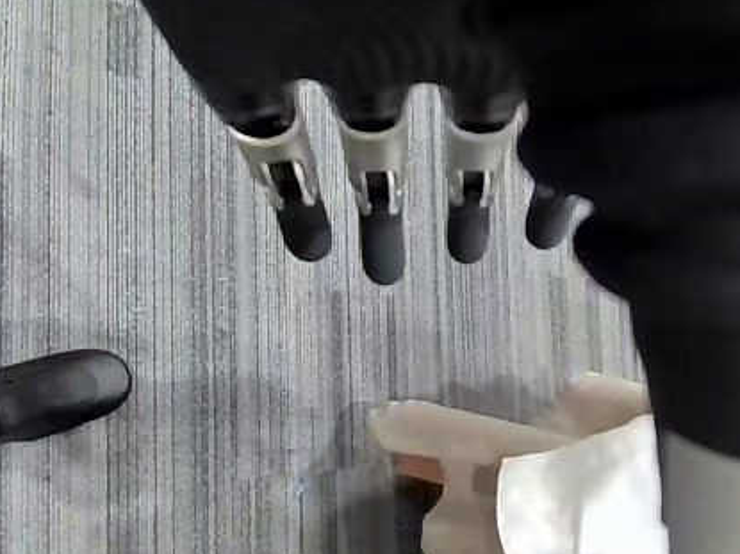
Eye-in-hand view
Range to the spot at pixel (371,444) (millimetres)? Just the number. 642
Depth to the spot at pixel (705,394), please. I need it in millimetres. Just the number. 61
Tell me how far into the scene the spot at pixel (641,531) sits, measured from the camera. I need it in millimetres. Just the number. 273
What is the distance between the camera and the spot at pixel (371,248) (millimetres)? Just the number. 177
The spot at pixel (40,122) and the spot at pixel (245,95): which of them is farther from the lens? spot at pixel (40,122)
